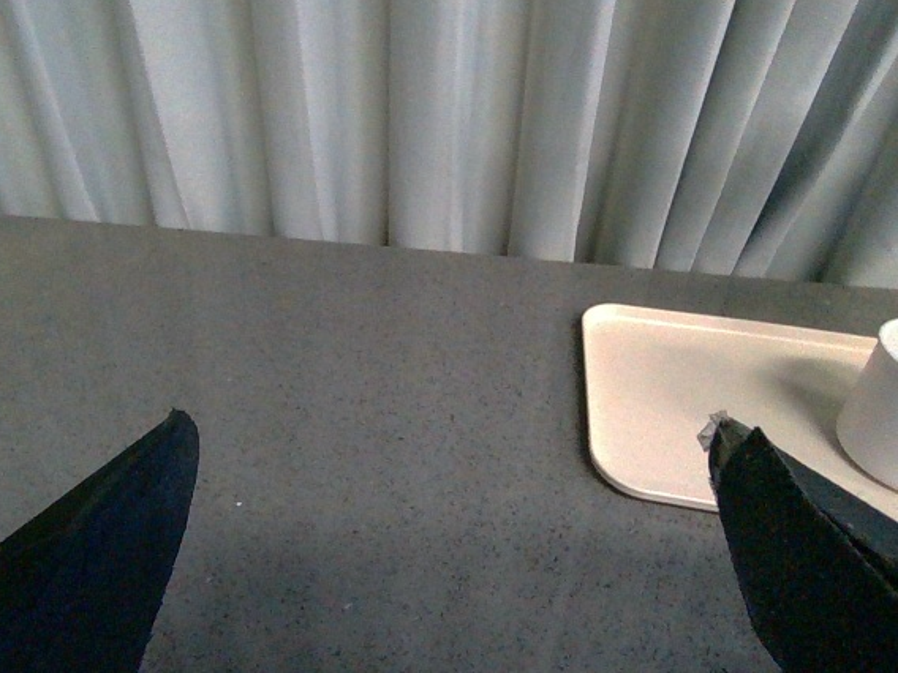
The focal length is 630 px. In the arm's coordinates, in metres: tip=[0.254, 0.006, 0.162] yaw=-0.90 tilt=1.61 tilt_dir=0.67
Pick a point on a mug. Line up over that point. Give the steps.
Mug: at (873, 421)
Where the gripper would land: below the image
Error right in the image: about 0.308 m
Error up in the image: about 0.240 m
Image right, in the arm's axes = (cos(yaw), sin(yaw)) = (cos(-0.90), sin(-0.90)) = (0.622, -0.783)
Image up, in the arm's axes = (-sin(yaw), cos(yaw)) = (0.783, 0.622)
Move = error right * image right + error up * image up = 0.308 * (0.622, -0.783) + 0.240 * (0.783, 0.622) = (0.379, -0.092) m
Target = tip + move = (0.254, 0.006) + (0.379, -0.092) = (0.633, -0.086) m
Length of the move = sqrt(0.379^2 + (-0.092)^2) = 0.390 m
Lined up already (within 0.02 m)? 0.390 >= 0.02, so no
